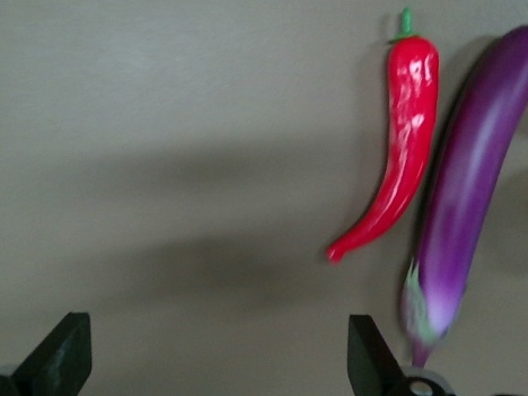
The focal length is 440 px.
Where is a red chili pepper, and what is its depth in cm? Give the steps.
Pixel: (414, 55)
Opposite edges: (365, 244), (429, 41)
Size in the image = √((429 − 365)² + (244 − 41)²) = 213 px
Real size ≈ 14.0 cm
Distance = focal length × real size ÷ size in the image = 440 × 14.0 ÷ 213 = 28.9 cm
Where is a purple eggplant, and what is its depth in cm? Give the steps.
Pixel: (489, 110)
Opposite edges: (410, 338), (519, 27)
Size in the image = √((519 − 410)² + (338 − 27)²) = 330 px
Real size ≈ 22.3 cm
Distance = focal length × real size ÷ size in the image = 440 × 22.3 ÷ 330 = 29.7 cm
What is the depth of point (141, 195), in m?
0.288
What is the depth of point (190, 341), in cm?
30.3
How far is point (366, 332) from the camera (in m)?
0.133
